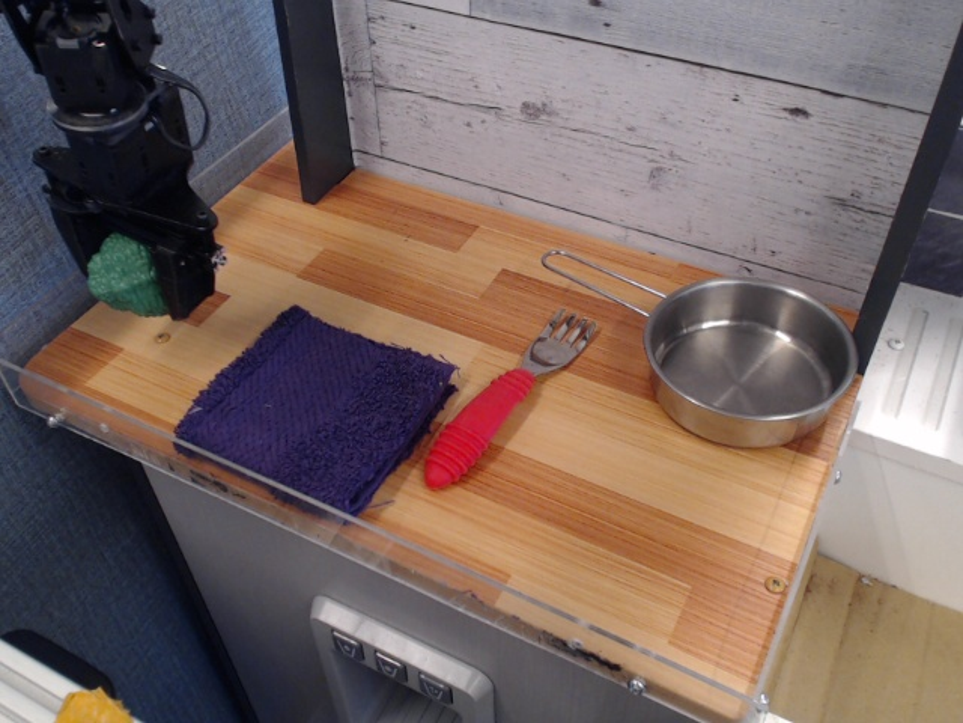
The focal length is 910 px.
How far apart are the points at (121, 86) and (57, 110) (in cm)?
2.9
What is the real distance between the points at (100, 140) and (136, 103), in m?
0.022
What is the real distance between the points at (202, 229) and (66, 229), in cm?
8.4
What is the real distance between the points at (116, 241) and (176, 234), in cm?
7.1
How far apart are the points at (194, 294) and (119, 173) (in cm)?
7.6
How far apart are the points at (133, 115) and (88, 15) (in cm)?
4.1
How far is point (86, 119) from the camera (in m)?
0.376
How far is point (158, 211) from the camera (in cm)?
40.9
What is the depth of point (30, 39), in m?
0.364
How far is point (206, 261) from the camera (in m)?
0.420
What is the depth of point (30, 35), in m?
0.364
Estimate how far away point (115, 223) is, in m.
0.435
